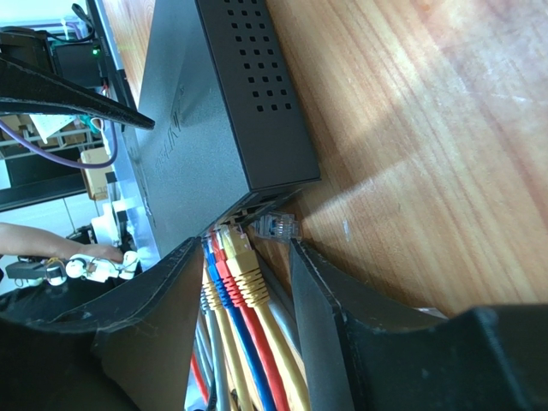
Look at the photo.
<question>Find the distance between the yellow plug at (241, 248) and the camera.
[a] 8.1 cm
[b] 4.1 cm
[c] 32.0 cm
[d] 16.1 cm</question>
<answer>[d] 16.1 cm</answer>
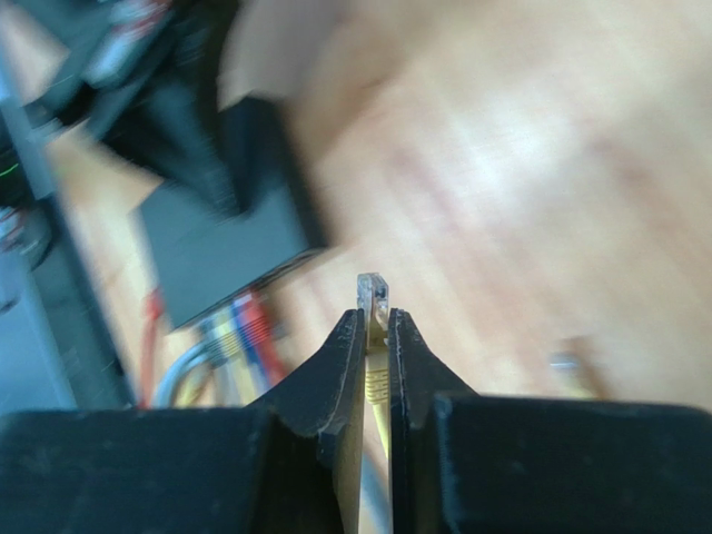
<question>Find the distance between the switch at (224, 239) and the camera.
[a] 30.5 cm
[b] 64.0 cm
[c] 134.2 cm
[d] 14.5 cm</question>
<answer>[a] 30.5 cm</answer>
